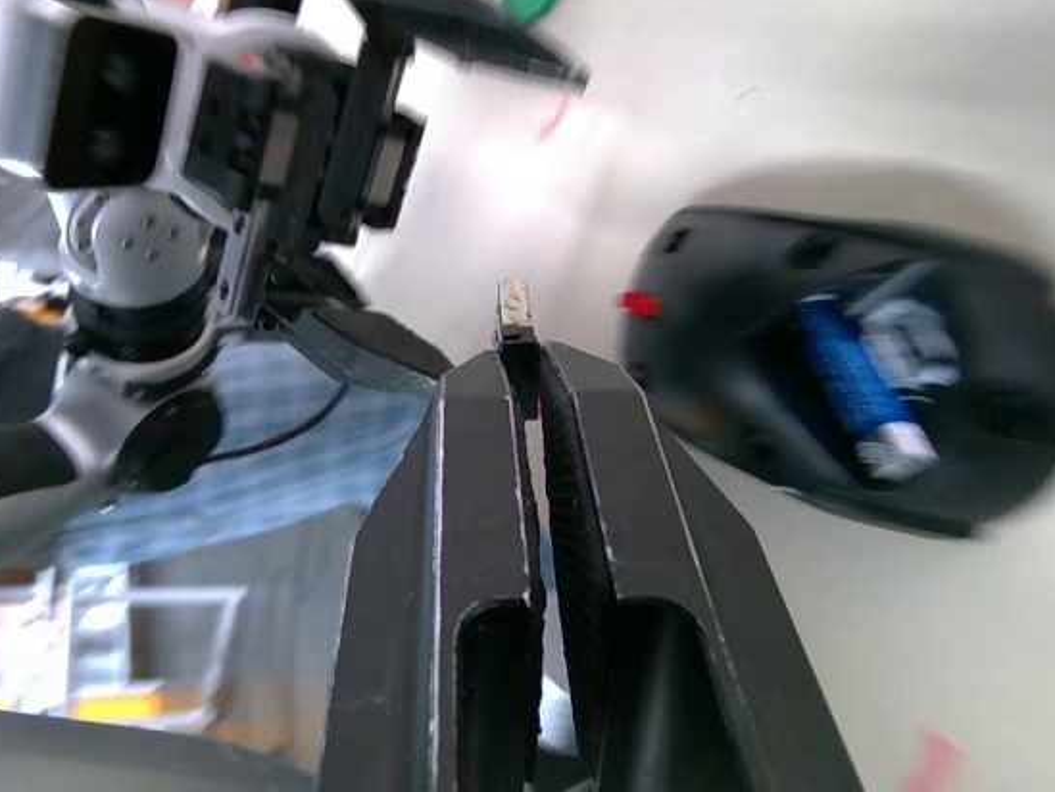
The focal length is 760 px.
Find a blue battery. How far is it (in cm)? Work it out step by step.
Location: (894, 446)
Endpoints: (805, 301), (909, 475)
Span in pixels = sqrt((909 - 805)^2 + (475 - 301)^2) = 203 px
Real span: about 3.6 cm
Depth = focal length * real span / span in pixels = 760 * 3.6 / 203 = 13.5 cm
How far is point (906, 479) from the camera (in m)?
0.131
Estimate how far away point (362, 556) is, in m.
0.064
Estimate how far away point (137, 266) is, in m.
0.282
